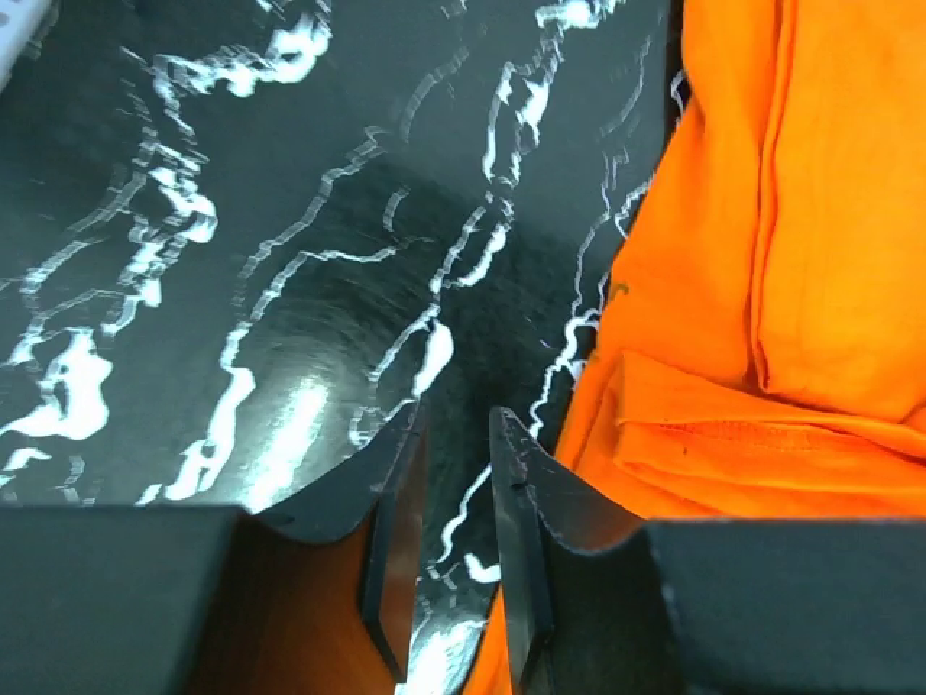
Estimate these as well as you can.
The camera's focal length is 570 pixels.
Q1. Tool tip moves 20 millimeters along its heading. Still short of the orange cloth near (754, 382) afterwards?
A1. yep

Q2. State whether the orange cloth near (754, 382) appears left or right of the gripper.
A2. right

